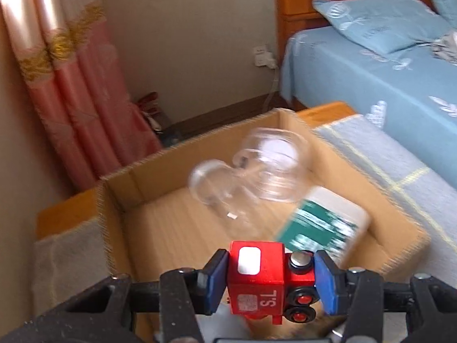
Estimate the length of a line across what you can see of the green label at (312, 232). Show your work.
Real size ~ 5.5 cm
Edges: (290, 220), (344, 249)
Apparent size = sqrt((344 - 290)**2 + (249 - 220)**2) = 61 px
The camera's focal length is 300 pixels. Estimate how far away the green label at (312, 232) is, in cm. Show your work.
Distance from the camera = focal length * real size / apparent size = 300 * 5.5 / 61 = 27.0 cm
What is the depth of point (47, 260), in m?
0.302
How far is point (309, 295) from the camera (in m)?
0.134
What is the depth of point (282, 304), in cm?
13.5
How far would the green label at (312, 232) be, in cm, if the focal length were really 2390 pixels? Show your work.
Distance from the camera = focal length * real size / apparent size = 2390 * 5.5 / 61 = 215.5 cm
